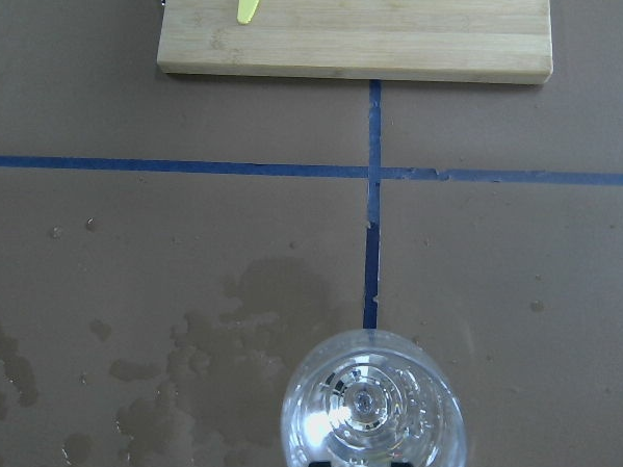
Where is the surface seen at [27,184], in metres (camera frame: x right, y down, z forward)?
(-0.241, -0.042, 0.412)

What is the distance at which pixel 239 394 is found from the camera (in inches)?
14.22

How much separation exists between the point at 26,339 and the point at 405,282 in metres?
0.30

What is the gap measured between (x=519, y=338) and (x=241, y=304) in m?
0.21

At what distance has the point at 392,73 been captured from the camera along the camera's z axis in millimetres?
397

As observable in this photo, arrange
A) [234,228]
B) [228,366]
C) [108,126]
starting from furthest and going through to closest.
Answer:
[108,126] → [234,228] → [228,366]

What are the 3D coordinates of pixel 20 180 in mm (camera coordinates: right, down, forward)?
(-248, -45, 413)

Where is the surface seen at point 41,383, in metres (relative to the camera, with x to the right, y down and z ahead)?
(-0.208, 0.115, 0.374)

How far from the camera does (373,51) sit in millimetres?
398

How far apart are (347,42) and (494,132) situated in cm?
14.3

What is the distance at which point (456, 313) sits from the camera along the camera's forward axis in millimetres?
363

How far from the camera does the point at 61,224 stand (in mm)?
402

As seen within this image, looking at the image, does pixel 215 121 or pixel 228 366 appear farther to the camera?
pixel 215 121

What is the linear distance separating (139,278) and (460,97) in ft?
0.99

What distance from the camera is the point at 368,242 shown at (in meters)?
0.38

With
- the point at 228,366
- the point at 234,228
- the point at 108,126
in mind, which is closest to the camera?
the point at 228,366

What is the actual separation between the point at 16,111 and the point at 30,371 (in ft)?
0.74

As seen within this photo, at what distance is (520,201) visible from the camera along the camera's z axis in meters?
0.38

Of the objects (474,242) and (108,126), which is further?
(108,126)

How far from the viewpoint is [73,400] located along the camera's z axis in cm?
36.9

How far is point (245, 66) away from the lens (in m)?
0.41

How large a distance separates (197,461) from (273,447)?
0.06 metres
